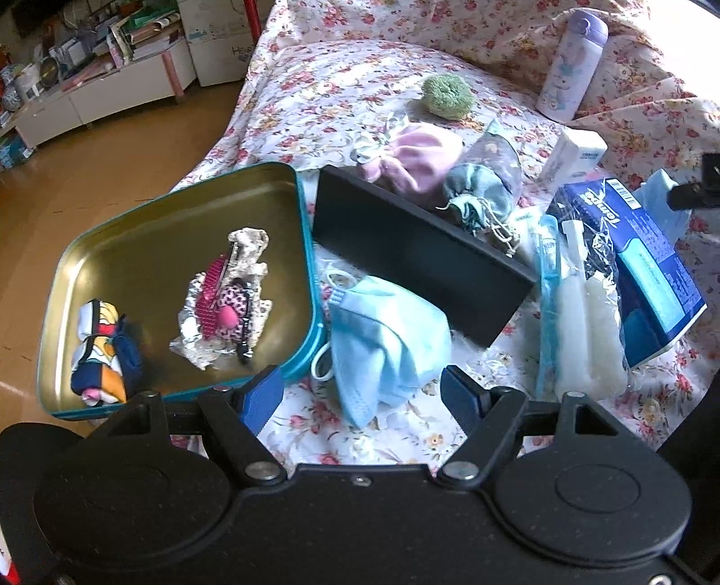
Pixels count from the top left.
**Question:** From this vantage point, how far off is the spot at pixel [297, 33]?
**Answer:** Close to 54.7 centimetres.

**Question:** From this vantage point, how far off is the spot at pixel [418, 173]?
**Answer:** Close to 25.5 centimetres.

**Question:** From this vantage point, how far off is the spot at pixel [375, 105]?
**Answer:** Close to 38.0 centimetres.

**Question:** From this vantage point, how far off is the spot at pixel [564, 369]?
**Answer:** Close to 18.4 centimetres.

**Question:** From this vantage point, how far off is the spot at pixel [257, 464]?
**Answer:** Close to 6.0 centimetres.

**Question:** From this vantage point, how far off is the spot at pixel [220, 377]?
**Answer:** Close to 21.4 centimetres.

